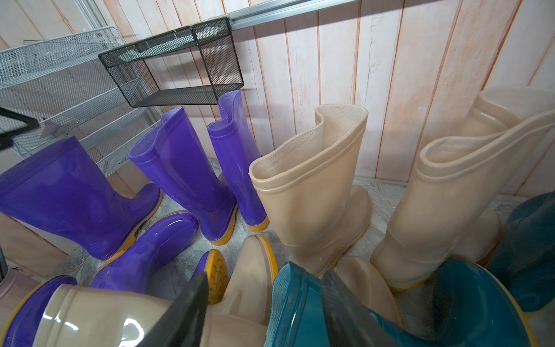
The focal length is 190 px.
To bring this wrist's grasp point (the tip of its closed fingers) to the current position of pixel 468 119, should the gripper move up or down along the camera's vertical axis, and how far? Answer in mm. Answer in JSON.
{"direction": "up", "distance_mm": 103}

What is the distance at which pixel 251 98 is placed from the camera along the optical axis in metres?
0.56

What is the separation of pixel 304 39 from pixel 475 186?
38.7 centimetres

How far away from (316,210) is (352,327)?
0.569ft

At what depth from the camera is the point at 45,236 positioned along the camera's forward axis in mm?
557

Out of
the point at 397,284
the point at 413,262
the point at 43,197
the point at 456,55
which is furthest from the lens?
the point at 43,197

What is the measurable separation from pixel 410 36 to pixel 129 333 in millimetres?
575

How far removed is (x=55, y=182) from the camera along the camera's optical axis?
15.72 inches

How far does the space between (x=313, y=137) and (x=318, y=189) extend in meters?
0.06

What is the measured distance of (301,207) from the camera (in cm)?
21.7

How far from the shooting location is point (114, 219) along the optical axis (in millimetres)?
505

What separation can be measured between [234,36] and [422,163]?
0.49 m

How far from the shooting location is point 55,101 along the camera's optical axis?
531 millimetres

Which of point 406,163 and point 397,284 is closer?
point 397,284

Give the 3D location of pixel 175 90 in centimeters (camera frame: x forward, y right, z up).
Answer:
(57.7, -27.0, 22.2)

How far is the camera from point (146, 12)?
1.757 feet

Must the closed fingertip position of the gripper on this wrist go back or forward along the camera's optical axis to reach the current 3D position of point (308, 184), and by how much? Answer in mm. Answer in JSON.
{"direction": "forward", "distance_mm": 106}

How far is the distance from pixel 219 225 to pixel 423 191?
39.0 cm

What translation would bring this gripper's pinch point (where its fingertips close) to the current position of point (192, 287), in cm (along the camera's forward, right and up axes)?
(-1.5, -3.1, 0.6)

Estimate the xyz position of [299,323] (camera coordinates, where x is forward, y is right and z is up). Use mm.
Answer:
(168, 28, -123)

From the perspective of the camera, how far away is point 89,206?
45.4cm

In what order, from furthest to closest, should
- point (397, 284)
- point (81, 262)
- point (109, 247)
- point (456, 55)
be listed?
point (81, 262) > point (109, 247) > point (456, 55) > point (397, 284)

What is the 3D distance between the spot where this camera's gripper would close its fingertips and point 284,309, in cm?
9.9

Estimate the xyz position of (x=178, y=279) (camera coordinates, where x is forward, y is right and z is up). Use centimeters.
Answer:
(43.1, -19.5, -22.4)

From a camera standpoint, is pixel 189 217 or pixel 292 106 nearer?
pixel 189 217

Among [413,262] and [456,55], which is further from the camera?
[456,55]

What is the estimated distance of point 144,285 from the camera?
14.88 inches
